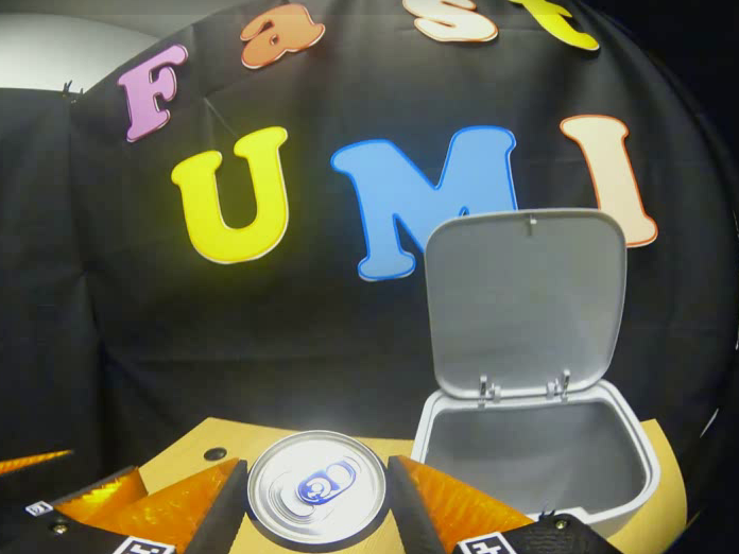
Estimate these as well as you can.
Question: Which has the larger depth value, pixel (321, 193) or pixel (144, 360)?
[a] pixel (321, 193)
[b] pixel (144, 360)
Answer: [b] pixel (144, 360)

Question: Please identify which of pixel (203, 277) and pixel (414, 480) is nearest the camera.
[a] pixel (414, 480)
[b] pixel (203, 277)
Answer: [a] pixel (414, 480)

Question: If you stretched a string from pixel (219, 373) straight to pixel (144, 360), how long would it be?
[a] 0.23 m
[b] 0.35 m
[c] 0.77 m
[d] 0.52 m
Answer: [a] 0.23 m

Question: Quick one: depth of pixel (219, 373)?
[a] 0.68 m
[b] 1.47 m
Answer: [a] 0.68 m

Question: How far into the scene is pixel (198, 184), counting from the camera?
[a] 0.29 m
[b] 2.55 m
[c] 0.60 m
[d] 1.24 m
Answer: [c] 0.60 m

